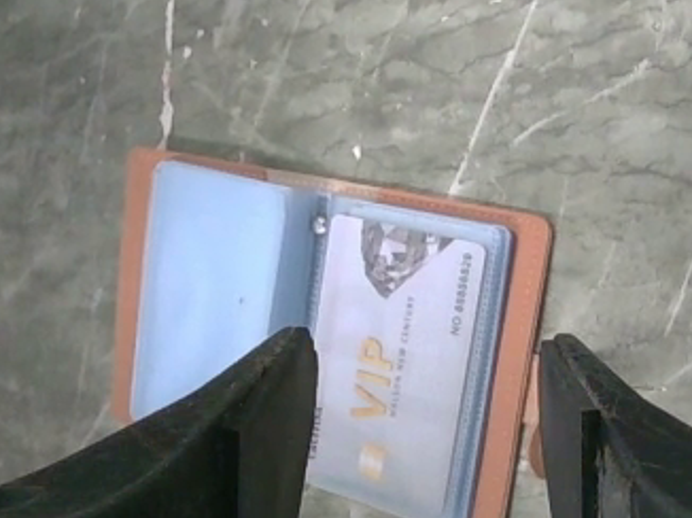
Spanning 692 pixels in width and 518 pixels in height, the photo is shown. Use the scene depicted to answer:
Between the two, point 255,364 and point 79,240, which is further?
point 79,240

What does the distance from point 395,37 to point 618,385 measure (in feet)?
0.588

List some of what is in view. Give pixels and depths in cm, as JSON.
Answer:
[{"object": "pale card", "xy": [402, 370], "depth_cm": 25.8}]

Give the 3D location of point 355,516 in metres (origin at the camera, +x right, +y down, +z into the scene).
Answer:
(0.004, 0.087, 0.285)

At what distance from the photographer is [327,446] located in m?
0.274

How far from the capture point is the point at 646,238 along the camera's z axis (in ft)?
0.741

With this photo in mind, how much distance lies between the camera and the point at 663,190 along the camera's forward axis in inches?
8.77

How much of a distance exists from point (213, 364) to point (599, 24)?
0.552ft

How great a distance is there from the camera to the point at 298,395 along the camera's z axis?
140 mm

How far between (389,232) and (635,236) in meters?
0.074

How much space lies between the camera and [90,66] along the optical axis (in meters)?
0.338

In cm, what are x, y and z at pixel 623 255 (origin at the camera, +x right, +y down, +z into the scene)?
(7.9, -0.1, 23.0)

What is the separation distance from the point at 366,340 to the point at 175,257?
77 mm

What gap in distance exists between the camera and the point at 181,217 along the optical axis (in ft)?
0.968

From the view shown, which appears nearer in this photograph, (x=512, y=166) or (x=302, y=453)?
(x=302, y=453)

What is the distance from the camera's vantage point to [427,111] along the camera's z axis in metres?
0.260

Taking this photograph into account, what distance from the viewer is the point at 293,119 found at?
0.945 feet

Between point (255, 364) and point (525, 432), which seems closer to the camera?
point (255, 364)
